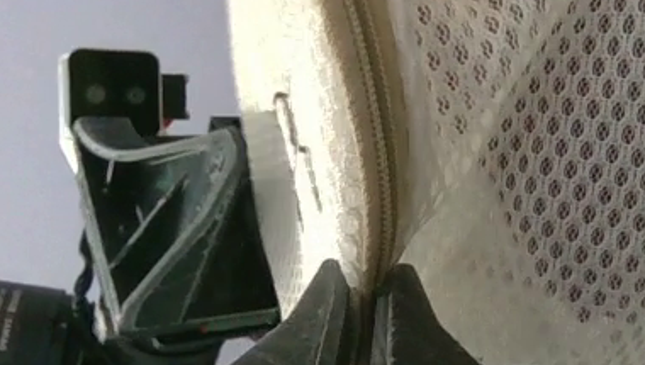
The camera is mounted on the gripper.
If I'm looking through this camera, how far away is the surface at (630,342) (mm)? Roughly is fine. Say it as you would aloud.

One hundred thirty-eight millimetres.

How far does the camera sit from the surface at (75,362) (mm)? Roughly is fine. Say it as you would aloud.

Three hundred thirty-eight millimetres.

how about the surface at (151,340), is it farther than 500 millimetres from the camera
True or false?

False.

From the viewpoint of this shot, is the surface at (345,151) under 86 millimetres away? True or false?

False.

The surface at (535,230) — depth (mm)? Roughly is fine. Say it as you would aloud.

One hundred twenty-seven millimetres.

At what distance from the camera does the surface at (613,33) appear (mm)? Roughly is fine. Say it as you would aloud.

One hundred fifteen millimetres.

